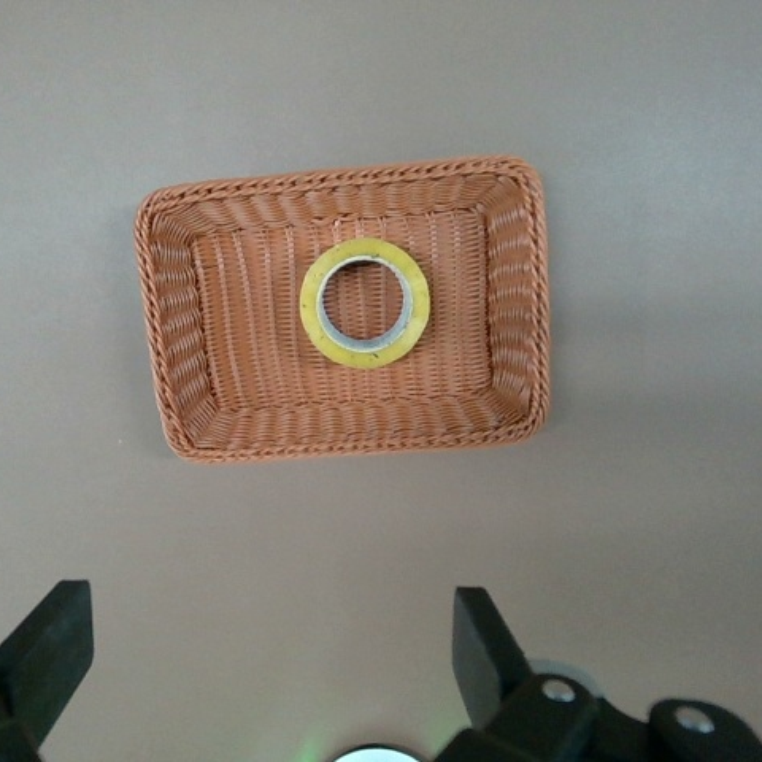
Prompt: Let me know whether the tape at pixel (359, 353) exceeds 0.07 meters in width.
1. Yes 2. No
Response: 1

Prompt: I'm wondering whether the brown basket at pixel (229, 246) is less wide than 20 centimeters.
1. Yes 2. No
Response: 2

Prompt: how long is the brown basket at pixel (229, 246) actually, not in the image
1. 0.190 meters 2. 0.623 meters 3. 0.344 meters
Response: 3

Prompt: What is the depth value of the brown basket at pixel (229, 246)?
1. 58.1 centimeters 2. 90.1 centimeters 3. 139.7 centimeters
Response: 1

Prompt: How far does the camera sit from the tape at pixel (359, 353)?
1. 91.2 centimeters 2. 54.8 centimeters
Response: 2

